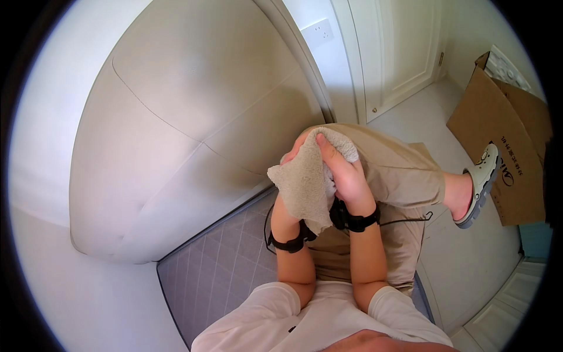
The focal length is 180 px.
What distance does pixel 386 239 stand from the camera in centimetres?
40.4

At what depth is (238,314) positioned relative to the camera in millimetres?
231

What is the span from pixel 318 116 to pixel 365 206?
29.1 centimetres

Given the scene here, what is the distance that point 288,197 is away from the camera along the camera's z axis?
8.72 inches

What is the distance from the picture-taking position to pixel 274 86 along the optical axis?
30.6cm

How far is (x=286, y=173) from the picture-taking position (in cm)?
22.2

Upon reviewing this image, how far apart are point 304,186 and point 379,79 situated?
83.1 centimetres

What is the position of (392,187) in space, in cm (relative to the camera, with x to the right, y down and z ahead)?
(24.6, 1.1, 34.8)

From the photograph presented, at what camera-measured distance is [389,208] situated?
41.4cm

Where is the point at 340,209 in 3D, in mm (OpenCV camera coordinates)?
(105, 49, 312)

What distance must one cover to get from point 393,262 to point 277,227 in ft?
1.122

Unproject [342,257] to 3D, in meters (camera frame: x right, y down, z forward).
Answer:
(0.154, 0.192, 0.414)

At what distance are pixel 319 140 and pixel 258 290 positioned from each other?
0.347 metres

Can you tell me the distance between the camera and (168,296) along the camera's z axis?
84.3cm

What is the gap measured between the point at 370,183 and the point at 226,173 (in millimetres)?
359

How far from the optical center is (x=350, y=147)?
20.7 centimetres

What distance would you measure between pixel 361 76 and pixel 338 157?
27.29 inches

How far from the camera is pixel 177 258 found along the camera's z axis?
85.8cm
